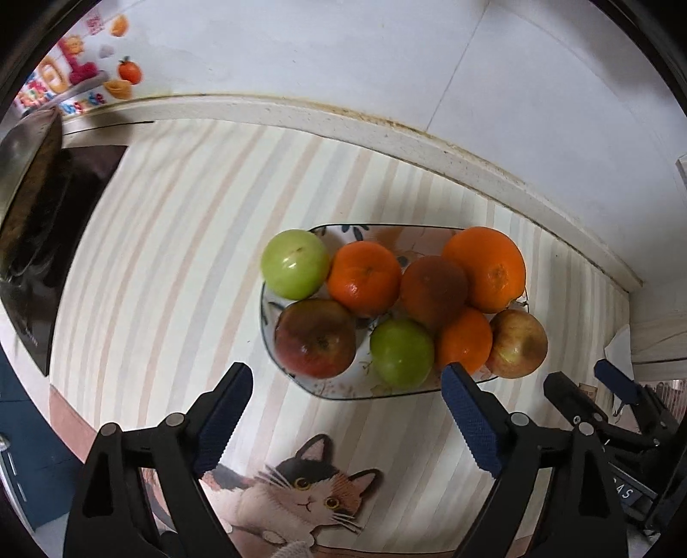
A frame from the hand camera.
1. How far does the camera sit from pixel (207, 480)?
200mm
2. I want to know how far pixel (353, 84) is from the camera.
215mm
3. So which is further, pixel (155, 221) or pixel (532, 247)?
pixel (532, 247)
